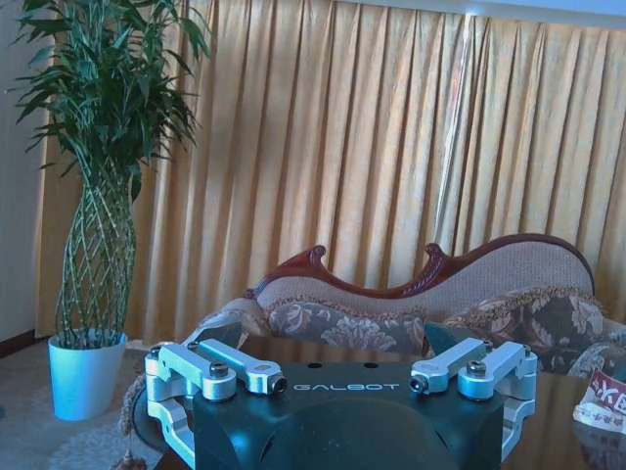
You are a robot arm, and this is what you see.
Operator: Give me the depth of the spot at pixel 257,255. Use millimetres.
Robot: roughly 2479 millimetres
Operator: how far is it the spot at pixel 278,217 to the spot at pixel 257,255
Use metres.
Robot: roughly 0.273 metres
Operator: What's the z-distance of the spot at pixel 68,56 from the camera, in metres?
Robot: roughly 1.630 metres
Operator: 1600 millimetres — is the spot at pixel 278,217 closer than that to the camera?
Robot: no
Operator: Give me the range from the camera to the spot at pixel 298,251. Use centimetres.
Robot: roughly 243.5 centimetres
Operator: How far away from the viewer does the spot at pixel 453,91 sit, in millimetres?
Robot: roughly 2352 millimetres
